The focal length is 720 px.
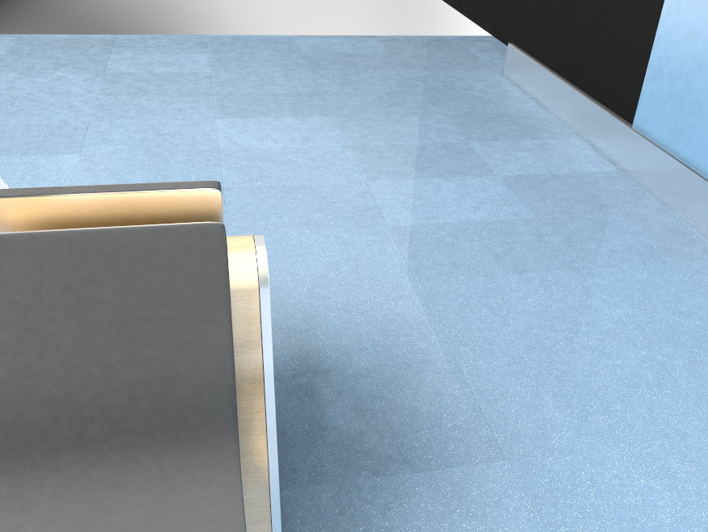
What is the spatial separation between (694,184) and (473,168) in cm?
113

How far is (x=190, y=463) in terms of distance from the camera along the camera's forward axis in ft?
5.04

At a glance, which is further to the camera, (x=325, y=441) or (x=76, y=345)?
(x=325, y=441)

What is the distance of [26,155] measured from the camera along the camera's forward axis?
3.84 meters

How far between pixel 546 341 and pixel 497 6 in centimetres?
472

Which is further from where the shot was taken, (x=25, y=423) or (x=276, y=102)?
(x=276, y=102)

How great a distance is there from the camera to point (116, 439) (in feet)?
4.91

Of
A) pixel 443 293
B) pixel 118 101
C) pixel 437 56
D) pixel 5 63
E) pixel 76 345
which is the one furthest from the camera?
pixel 437 56

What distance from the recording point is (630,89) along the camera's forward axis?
4553 mm

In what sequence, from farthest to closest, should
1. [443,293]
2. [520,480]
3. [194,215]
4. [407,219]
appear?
[407,219] > [443,293] > [520,480] > [194,215]

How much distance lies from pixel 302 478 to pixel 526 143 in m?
2.93

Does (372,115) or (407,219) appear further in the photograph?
(372,115)

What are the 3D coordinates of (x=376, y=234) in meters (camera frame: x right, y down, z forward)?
(0.11, -0.14, 3.27)

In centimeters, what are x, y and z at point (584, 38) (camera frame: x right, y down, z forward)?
(165, -163, 507)

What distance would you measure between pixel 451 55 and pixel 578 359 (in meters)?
4.03

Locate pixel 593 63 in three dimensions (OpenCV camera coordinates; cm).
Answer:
(168, -142, 496)

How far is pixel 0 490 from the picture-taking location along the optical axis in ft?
4.80

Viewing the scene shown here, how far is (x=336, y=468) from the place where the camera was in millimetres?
2075

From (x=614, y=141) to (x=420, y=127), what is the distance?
1.17 metres

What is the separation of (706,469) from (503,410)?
62 cm

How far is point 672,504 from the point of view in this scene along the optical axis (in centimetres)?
201

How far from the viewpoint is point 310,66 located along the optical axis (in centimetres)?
550

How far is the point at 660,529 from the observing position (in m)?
1.93
